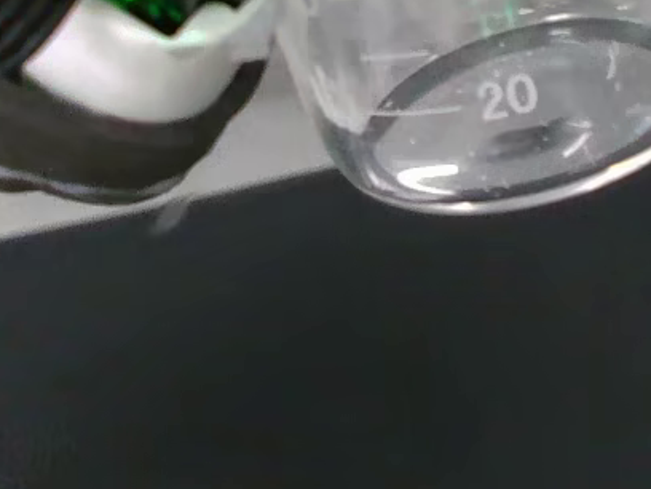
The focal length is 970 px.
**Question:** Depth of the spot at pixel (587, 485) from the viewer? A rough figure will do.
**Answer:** 39cm.

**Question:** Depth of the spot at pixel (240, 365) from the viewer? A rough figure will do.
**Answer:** 54cm.

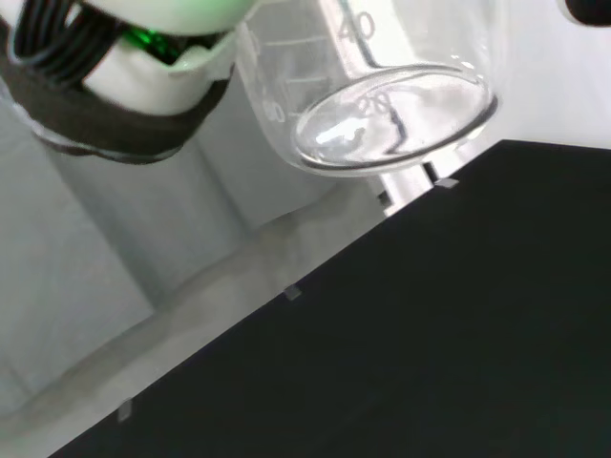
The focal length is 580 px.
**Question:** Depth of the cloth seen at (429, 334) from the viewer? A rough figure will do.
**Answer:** 57cm.

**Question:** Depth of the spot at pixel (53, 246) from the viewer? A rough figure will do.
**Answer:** 127cm.

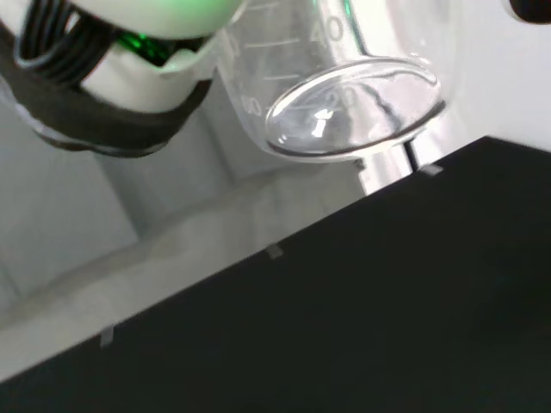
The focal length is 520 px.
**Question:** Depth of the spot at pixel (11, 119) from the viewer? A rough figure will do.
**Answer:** 116cm.

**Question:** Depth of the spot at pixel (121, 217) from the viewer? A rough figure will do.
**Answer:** 132cm.

